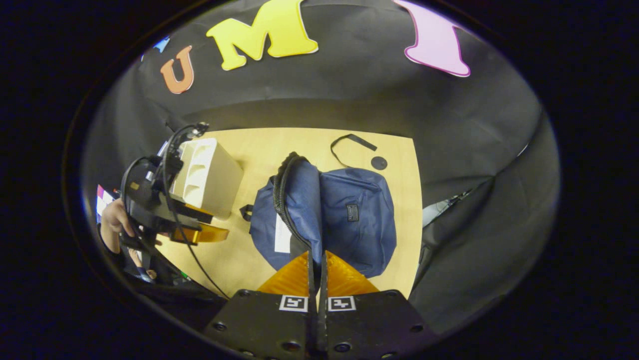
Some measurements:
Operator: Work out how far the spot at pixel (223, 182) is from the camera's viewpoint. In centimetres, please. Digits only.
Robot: 43.6
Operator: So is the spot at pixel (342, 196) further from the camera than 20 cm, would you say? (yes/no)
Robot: Yes
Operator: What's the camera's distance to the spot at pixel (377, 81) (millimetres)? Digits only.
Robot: 314
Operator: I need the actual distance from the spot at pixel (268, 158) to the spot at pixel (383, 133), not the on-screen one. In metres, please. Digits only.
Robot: 0.440
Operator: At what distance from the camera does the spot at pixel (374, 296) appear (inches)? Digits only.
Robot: 2.5
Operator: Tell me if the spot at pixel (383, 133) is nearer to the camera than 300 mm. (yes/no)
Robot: No
